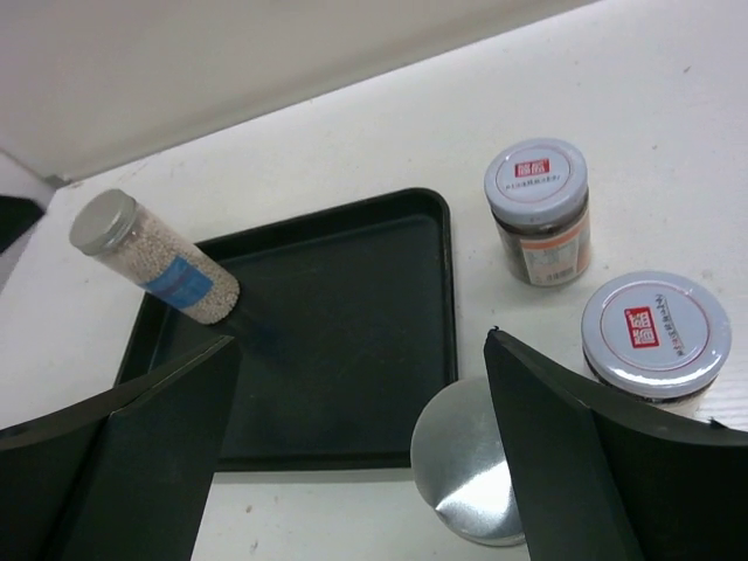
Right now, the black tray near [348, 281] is 0.28 m from the gripper tips.
